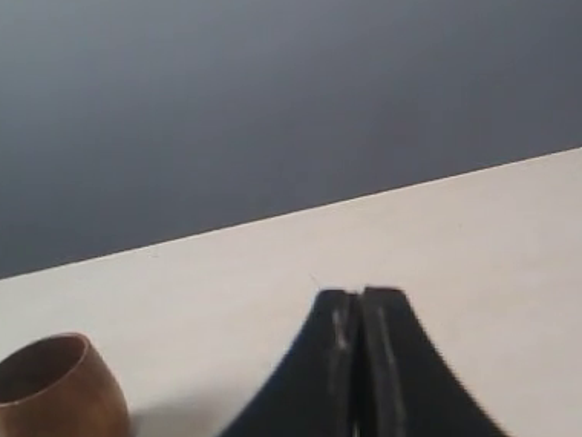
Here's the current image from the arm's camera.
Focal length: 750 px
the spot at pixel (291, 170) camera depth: 965 mm
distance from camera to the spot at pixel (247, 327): 591 mm
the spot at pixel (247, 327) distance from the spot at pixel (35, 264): 547 mm
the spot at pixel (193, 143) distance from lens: 952 mm
